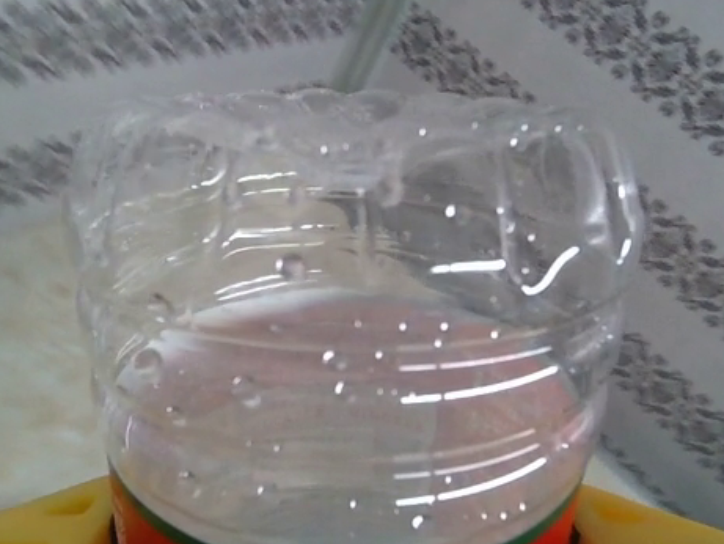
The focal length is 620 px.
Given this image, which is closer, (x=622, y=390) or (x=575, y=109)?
(x=575, y=109)

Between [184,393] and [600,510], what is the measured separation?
0.183 feet

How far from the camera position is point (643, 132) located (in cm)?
62.8

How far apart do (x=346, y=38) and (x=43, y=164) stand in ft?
1.289

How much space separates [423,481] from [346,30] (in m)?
0.761

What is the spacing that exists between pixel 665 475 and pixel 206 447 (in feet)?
2.659

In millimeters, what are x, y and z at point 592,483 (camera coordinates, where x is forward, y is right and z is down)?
(680, 253, 232)

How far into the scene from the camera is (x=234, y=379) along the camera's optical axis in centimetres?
6.7

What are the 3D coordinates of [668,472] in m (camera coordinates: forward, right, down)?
(0.740, 0.365, 0.239)

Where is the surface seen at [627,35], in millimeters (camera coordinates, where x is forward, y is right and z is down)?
(605, 255, -227)

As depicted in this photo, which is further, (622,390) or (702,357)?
(622,390)

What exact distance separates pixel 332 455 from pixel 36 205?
612mm

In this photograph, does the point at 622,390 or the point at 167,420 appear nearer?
the point at 167,420

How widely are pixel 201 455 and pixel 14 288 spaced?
0.571m

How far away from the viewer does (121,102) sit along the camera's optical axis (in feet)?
1.875

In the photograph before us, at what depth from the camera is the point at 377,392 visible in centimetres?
6.7

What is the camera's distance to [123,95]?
0.570m

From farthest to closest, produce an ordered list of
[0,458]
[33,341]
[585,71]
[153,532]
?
[585,71], [33,341], [0,458], [153,532]

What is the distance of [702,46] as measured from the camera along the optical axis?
1.867 ft

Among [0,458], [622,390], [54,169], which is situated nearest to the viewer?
[0,458]

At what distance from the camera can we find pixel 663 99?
0.605 metres

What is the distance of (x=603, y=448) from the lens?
0.777 m

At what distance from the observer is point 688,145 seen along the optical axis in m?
0.606
